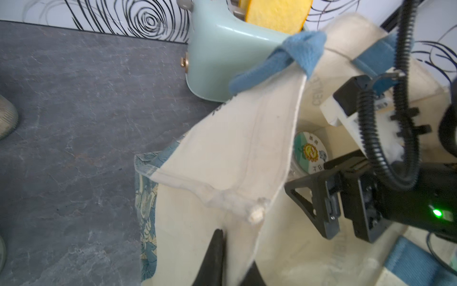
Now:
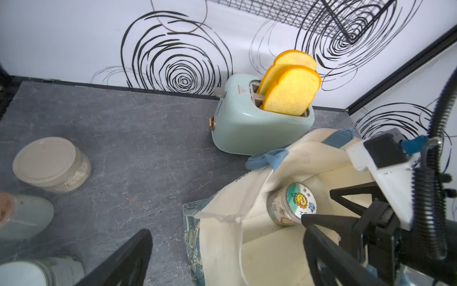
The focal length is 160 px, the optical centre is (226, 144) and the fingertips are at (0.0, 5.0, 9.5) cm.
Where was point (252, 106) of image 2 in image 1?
[230, 16]
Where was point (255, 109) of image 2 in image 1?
[234, 19]
